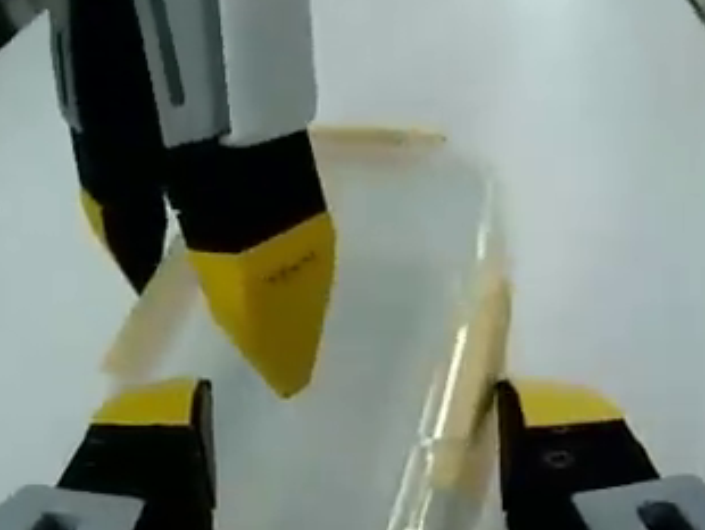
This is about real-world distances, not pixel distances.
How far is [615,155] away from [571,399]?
197 millimetres

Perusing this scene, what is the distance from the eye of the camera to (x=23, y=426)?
0.229 meters

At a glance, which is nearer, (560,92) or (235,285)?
(235,285)

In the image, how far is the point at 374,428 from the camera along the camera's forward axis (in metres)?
0.193

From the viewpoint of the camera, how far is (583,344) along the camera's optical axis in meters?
0.187

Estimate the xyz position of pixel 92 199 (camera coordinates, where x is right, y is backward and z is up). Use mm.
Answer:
(-88, -145, 18)

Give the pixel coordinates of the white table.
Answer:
(567, 67)

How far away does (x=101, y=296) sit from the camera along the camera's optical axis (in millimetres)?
273

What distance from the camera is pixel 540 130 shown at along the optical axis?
25.8cm

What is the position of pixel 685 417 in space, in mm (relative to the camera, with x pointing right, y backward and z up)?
(131, -155, -70)

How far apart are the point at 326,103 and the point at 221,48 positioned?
0.258m

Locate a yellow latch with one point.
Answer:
[467, 374]

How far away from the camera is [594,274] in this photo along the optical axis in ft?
0.665

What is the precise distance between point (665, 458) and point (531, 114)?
0.679ft

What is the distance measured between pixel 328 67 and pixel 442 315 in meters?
0.231

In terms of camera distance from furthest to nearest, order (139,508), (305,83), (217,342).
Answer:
(217,342)
(305,83)
(139,508)

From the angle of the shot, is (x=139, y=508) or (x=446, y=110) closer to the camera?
(x=139, y=508)

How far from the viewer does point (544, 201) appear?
23.2 cm

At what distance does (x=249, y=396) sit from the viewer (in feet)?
0.704

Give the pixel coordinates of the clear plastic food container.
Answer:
[374, 294]
